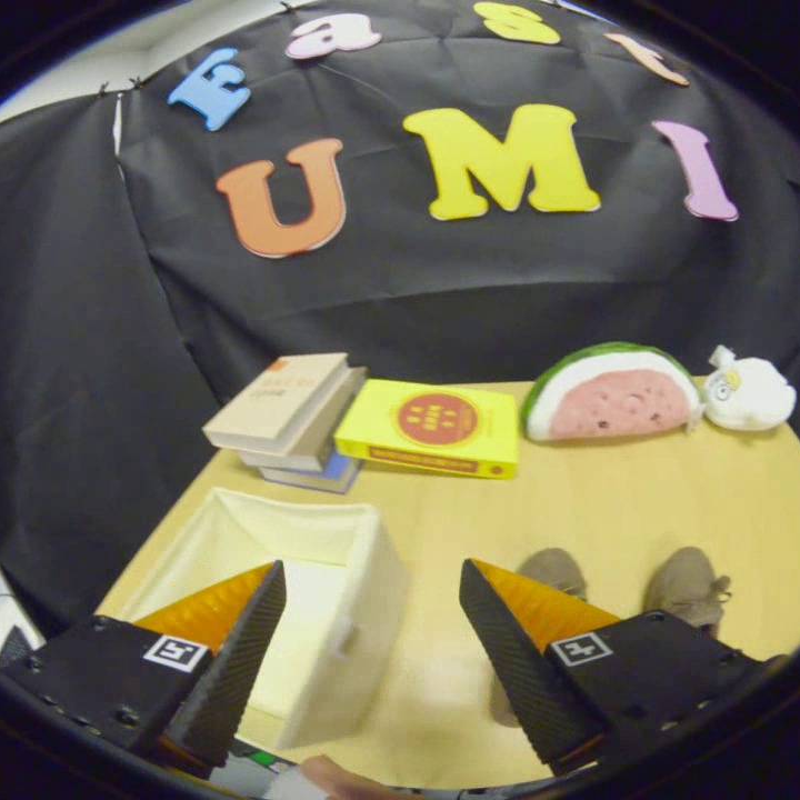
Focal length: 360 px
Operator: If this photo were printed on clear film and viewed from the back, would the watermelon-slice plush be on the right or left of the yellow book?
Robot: left
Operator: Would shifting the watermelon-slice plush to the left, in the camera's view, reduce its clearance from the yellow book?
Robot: yes
